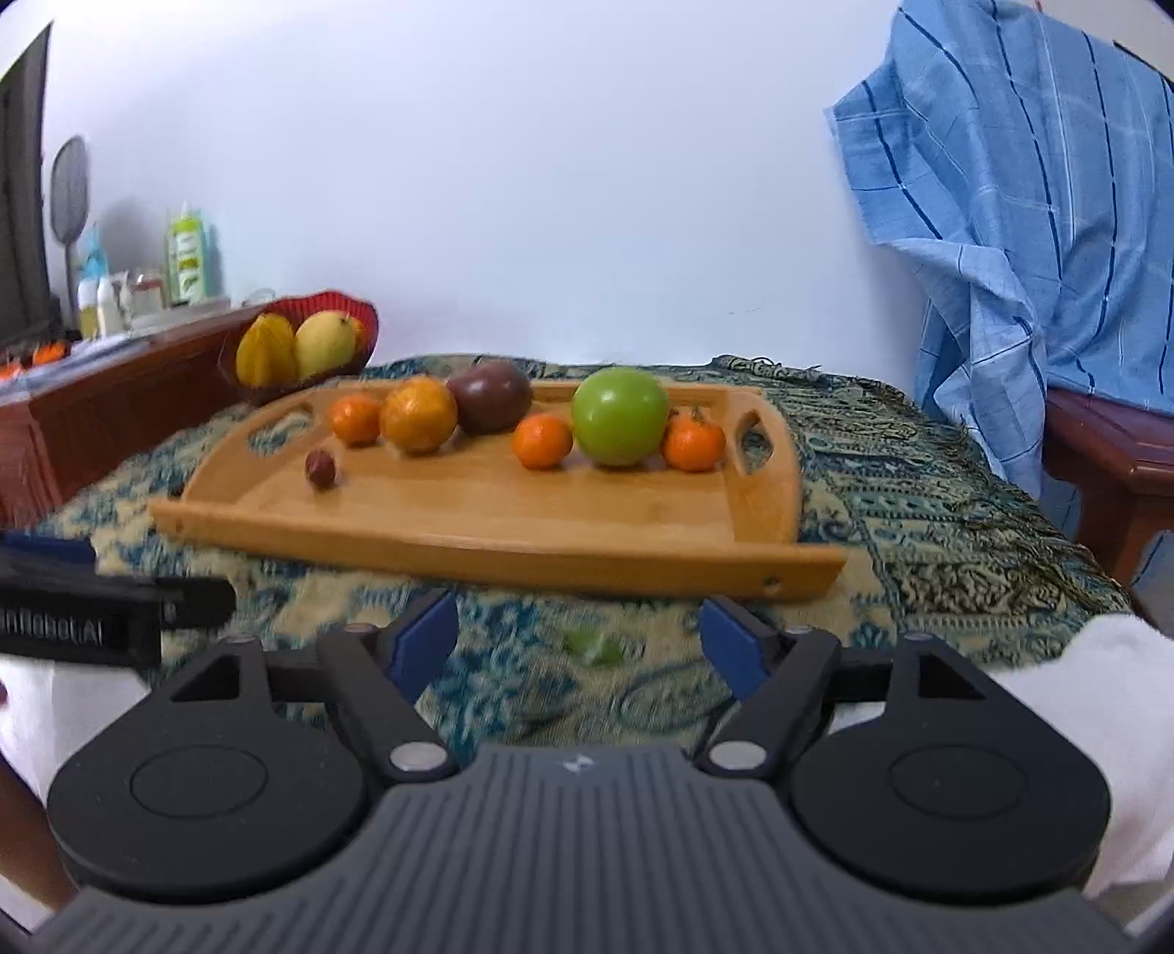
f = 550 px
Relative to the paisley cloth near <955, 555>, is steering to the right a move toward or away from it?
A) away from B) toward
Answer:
B) toward
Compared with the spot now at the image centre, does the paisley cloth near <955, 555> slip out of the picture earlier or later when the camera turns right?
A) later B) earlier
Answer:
A) later
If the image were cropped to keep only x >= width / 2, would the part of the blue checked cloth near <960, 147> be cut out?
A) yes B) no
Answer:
B) no
